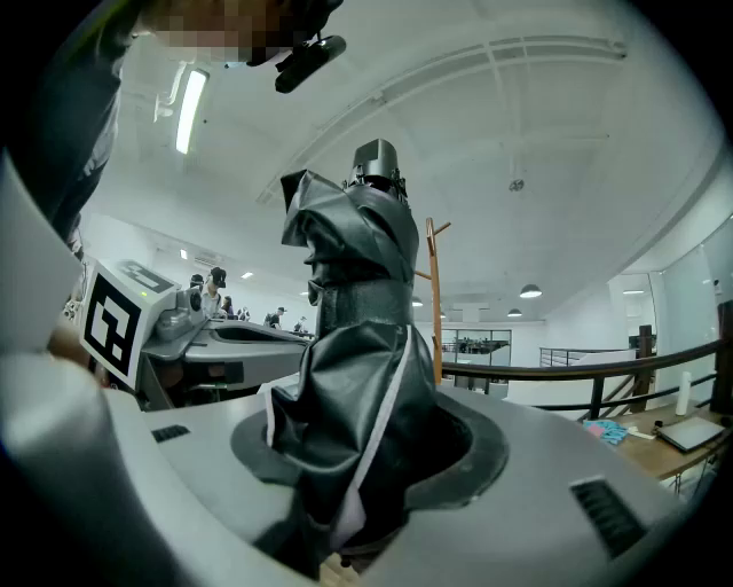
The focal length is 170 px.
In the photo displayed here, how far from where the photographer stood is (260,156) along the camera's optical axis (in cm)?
194.9

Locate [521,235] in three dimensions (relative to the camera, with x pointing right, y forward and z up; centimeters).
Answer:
(336.3, 293.0, 125.4)

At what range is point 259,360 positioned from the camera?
4.66 inches

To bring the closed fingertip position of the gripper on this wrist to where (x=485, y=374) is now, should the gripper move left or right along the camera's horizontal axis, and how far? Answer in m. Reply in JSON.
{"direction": "right", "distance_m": 0.726}

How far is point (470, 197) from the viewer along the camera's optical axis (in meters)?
2.535

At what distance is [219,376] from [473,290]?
23.630 ft

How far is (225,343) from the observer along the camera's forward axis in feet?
0.386

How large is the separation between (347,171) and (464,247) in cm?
322.9

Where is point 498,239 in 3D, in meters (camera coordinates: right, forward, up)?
(2.984, 3.286, 1.229)

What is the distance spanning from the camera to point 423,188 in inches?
102.04

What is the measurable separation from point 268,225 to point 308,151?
7.272 ft

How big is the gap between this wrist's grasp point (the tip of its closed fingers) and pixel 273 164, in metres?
3.206

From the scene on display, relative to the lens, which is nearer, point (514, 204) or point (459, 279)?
point (514, 204)

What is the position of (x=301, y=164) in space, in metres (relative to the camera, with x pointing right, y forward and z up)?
(-0.971, 2.132, 1.908)

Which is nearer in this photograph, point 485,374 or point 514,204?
point 485,374

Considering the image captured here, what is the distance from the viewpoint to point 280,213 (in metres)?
3.207

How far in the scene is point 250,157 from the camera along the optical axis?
193.6cm

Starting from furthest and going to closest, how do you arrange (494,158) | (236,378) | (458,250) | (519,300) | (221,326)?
(519,300) → (458,250) → (494,158) → (221,326) → (236,378)

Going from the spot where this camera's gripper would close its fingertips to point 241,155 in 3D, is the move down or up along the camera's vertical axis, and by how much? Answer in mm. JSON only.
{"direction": "up", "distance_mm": 2158}

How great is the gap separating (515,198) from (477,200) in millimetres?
709

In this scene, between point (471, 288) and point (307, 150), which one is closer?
point (307, 150)

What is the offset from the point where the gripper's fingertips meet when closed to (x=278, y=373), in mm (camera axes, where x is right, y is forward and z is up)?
(-67, 21, -14)

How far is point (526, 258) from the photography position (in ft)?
11.688

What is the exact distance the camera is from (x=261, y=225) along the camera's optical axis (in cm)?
354.8

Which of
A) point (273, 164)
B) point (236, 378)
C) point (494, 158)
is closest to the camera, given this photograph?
point (236, 378)

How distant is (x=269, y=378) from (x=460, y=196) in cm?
346.7

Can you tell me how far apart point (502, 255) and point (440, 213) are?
2.222m
